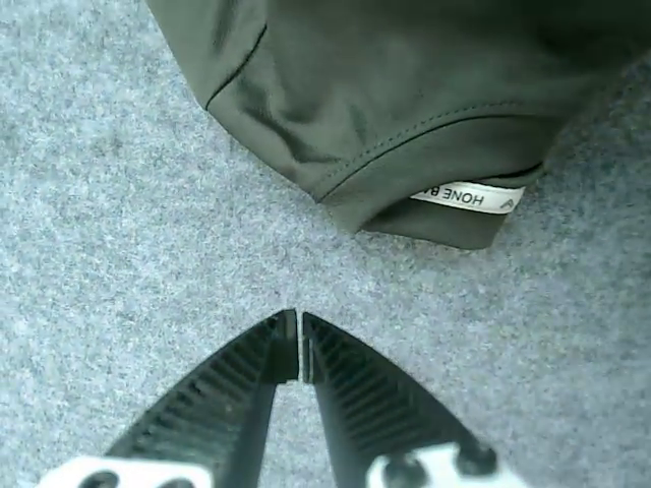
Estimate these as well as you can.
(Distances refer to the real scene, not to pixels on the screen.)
How far is point (x=558, y=227) away from point (x=514, y=42)?
roughly 7.9 cm
Calculate the distance from point (x=370, y=270) to point (x=358, y=452).
roughly 11.9 cm
Say which is more distant from the camera: point (x=232, y=224) or point (x=358, y=452).
point (x=232, y=224)
If I'm looking through this camera, how far away is point (x=230, y=89)?
roughly 16.9 cm
Depth-wise, which is further back, point (x=514, y=42) or point (x=558, y=227)?
point (x=558, y=227)
Between point (x=232, y=224) and point (x=230, y=89), what's the distance?
roughly 5.7 cm
How far does point (x=74, y=89) lie from the point of view of this shot?
roughly 19.5 cm
Check whether the distance from the camera to point (x=370, y=270) is below 9 cm. Write 1 for yes and 0 for no.
0
